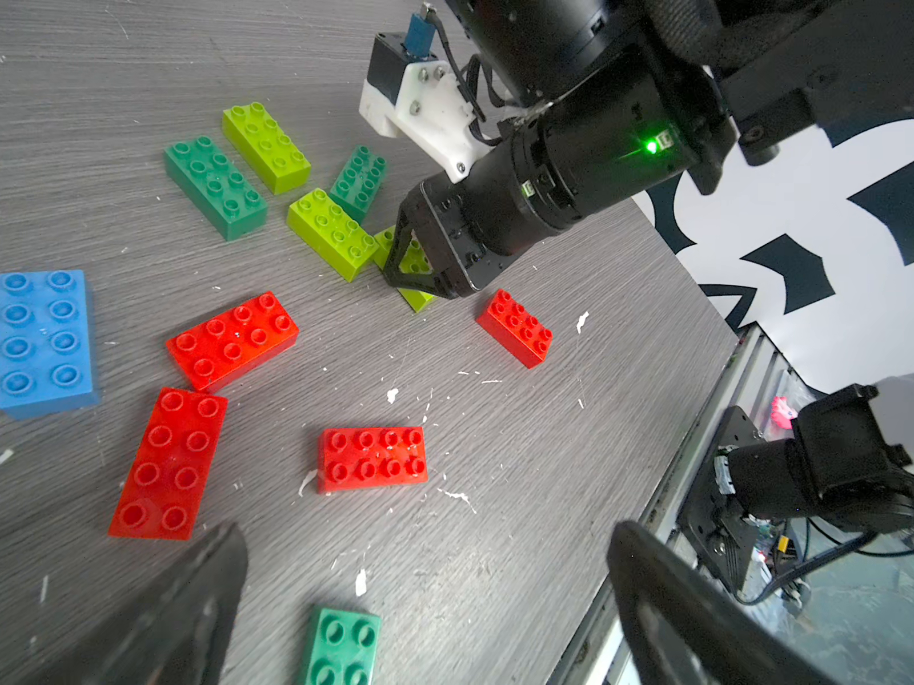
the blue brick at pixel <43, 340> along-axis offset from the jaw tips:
3.7 inches
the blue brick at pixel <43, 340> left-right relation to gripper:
left
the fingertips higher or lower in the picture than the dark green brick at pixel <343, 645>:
higher
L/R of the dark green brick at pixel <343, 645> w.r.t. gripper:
left
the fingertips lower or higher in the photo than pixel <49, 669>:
higher
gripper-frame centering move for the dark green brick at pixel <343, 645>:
left: 1.4 inches; down: 4.7 inches
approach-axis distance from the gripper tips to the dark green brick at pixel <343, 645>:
1.4 inches
